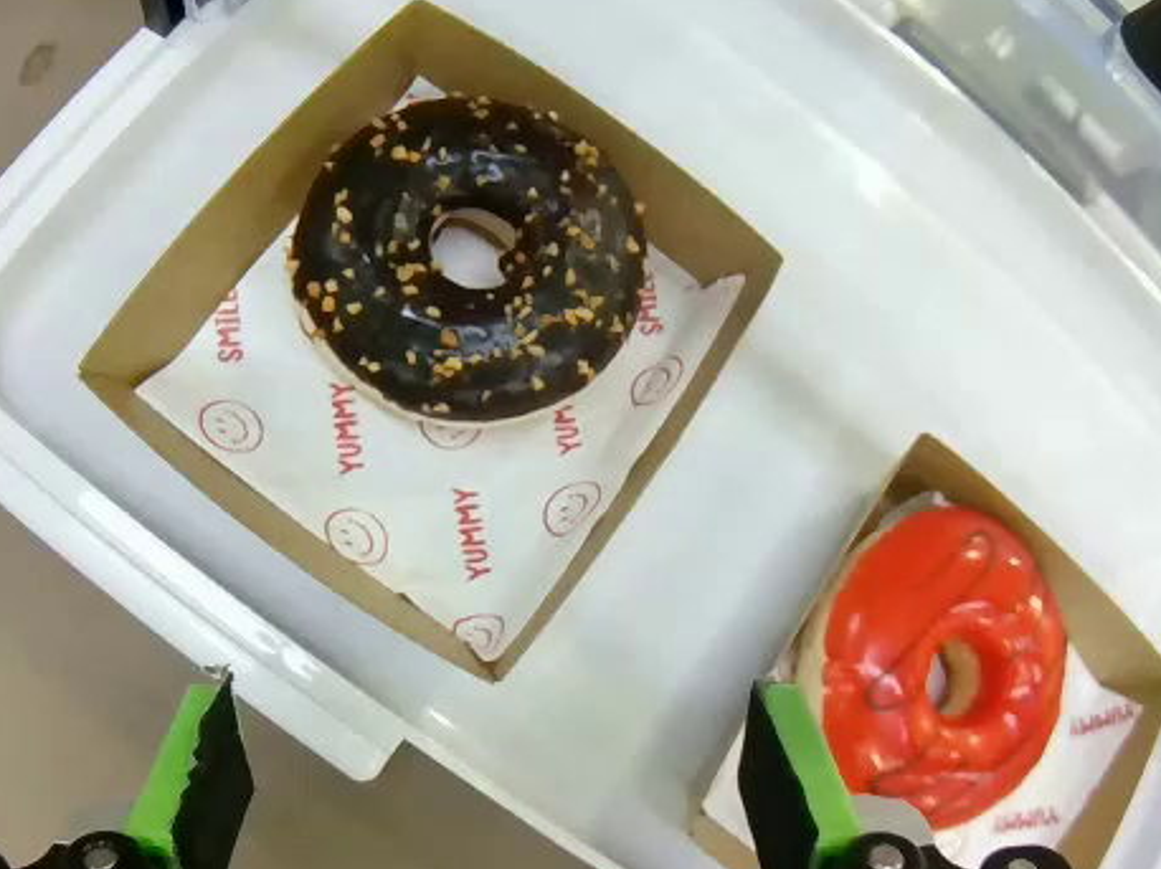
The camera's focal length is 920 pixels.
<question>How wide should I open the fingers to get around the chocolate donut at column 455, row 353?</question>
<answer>3.5 inches</answer>
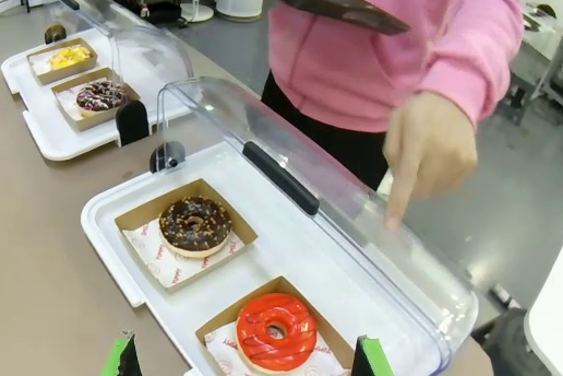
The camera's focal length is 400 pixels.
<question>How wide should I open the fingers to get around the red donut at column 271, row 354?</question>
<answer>3.5 inches</answer>
